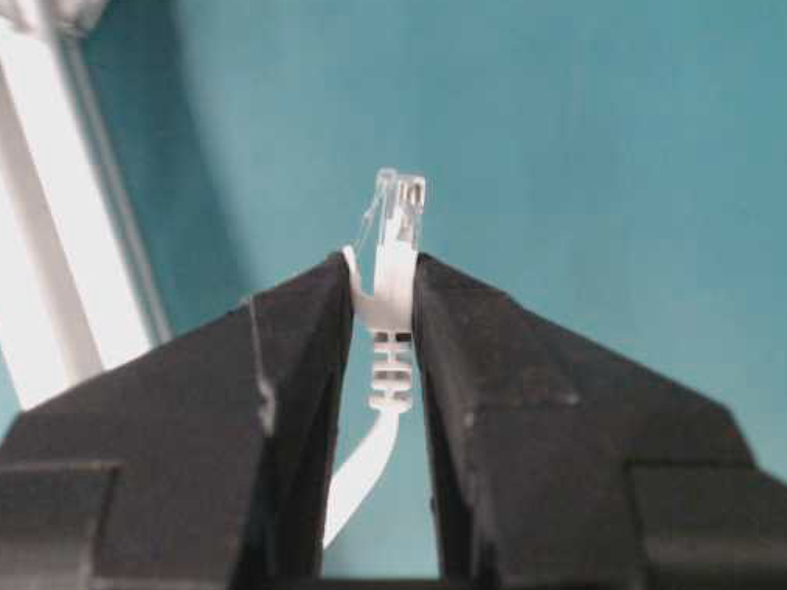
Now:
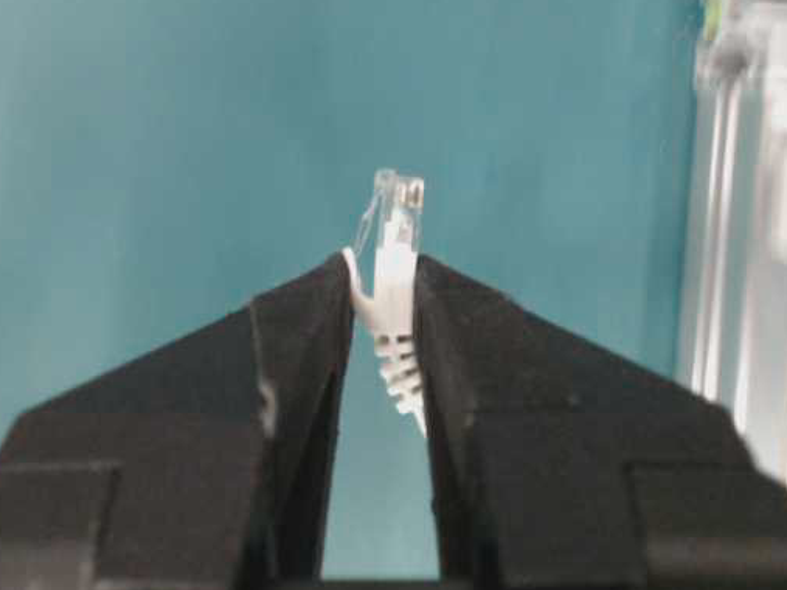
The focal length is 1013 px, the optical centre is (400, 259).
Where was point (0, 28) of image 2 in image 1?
out of view
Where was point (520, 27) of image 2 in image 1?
out of view
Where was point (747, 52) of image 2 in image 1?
out of view
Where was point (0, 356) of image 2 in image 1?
out of view
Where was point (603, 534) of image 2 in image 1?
on the gripper
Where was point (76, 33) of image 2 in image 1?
out of view
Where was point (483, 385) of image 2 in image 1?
on the gripper
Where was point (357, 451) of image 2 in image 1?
out of view
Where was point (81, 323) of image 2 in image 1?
out of view
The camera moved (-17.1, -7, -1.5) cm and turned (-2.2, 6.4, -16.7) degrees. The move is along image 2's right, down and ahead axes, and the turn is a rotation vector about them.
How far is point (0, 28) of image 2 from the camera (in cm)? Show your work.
Same point in image 1: out of view, so can't triangulate
Depth ≈ 20.1 cm
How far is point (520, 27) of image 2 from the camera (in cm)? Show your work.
Same point in image 1: out of view, so can't triangulate
Depth ≈ 21.6 cm
